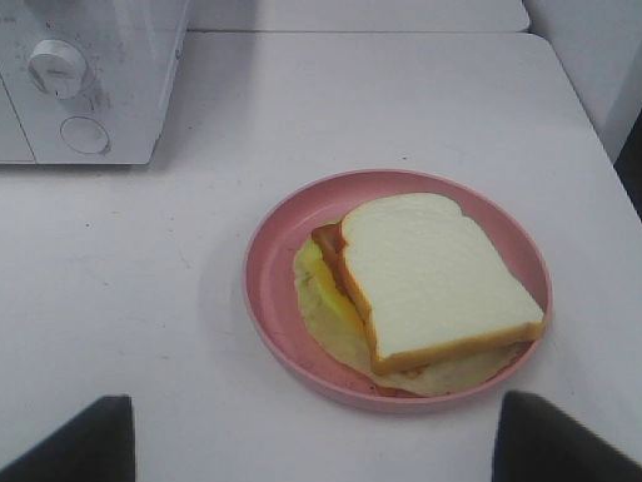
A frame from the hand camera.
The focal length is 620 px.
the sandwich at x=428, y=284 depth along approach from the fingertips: 264 millimeters.
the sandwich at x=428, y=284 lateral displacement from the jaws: Right 77 millimeters.
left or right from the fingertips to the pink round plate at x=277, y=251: Left.
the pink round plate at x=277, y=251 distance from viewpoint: 467 millimeters.
